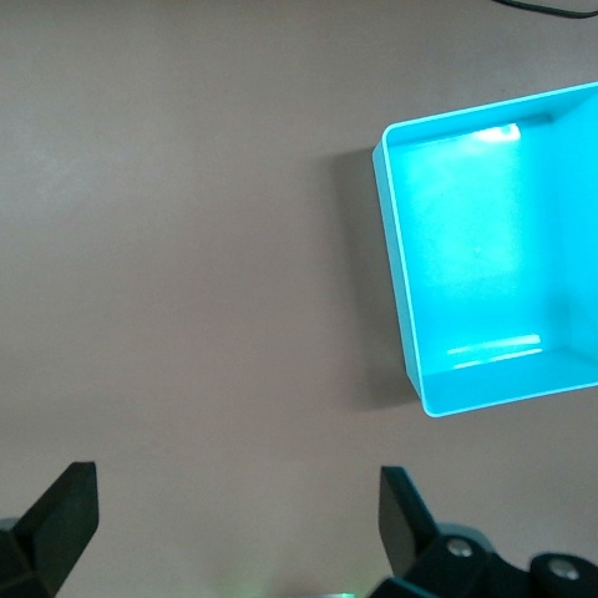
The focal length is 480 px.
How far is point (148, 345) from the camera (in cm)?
62.5
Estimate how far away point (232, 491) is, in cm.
66.3
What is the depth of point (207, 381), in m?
0.634
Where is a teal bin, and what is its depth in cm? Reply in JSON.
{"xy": [502, 196], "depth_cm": 59.1}
